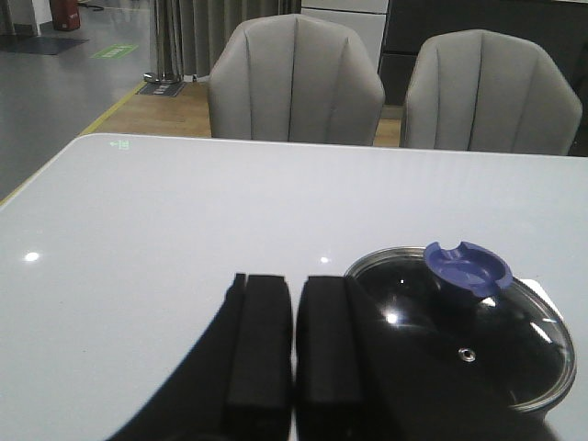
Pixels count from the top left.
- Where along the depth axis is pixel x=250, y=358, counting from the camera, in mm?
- That's 80 mm.
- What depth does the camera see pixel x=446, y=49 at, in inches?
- I'd say 49.9 in.
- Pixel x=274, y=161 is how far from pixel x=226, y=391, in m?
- About 0.733 m apart.
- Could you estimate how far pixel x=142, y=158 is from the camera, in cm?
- Around 76.0 cm.
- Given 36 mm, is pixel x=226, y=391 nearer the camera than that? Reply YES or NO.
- NO
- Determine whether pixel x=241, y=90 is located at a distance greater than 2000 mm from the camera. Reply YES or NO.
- NO
